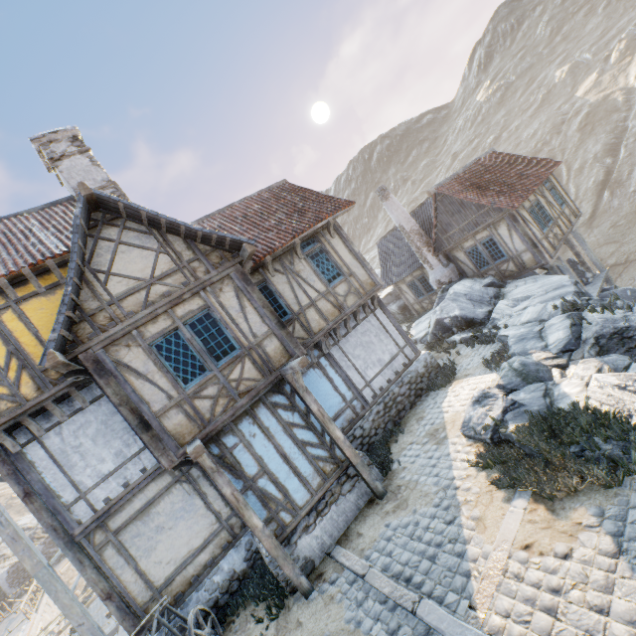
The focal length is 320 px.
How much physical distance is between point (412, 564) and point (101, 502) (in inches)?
289

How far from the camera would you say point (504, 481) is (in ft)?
19.1

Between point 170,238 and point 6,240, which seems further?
point 6,240

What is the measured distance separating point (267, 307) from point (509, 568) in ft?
22.6

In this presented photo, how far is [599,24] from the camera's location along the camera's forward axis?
56000mm

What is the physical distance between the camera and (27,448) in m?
7.56

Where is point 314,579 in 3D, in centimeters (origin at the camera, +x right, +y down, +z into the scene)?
(-8, 583, 708)

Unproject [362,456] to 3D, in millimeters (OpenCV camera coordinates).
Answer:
(1187, 3722, 8539)

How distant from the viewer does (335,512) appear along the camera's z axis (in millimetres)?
7887

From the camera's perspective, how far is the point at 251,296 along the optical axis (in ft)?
27.4

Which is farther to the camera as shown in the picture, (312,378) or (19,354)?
(312,378)

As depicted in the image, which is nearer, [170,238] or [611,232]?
[170,238]

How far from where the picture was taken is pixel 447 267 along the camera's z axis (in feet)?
57.6

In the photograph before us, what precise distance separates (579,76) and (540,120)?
27.9ft

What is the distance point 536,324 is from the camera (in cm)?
988

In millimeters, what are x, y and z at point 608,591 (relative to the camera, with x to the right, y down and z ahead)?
(3435, 3235, 3758)

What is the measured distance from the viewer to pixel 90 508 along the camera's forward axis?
25.2 feet

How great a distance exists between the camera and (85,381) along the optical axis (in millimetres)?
7750

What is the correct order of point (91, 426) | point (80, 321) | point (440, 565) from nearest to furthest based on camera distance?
point (440, 565)
point (80, 321)
point (91, 426)

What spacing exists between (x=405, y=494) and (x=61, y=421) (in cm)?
866

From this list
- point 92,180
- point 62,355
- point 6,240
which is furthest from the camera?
point 92,180

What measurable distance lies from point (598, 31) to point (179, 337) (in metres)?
86.1

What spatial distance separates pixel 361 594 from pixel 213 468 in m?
3.68
